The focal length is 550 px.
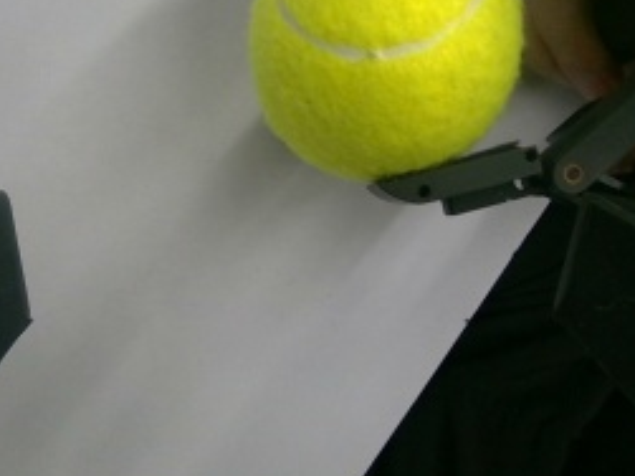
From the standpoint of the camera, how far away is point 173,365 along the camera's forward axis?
0.180m

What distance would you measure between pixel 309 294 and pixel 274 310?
1.5 centimetres

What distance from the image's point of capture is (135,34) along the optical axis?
0.582ft

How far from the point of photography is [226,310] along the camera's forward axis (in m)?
0.188

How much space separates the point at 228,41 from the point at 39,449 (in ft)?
0.485

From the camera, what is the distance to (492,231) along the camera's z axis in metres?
0.239

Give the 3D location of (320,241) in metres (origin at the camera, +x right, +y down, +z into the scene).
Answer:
(0.000, 0.001, 0.204)

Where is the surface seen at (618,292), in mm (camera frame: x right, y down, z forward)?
(37, 7, 71)

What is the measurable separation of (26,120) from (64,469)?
11.0 centimetres

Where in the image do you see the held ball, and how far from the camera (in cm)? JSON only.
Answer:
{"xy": [388, 56], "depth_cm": 11.7}

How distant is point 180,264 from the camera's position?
18.2cm

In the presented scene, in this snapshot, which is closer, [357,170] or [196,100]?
[357,170]

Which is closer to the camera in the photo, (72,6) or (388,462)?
(72,6)

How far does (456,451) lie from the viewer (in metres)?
0.269

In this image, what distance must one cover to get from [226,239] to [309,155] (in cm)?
6.3

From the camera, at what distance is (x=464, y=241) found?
0.232 m

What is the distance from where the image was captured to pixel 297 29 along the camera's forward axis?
122 millimetres
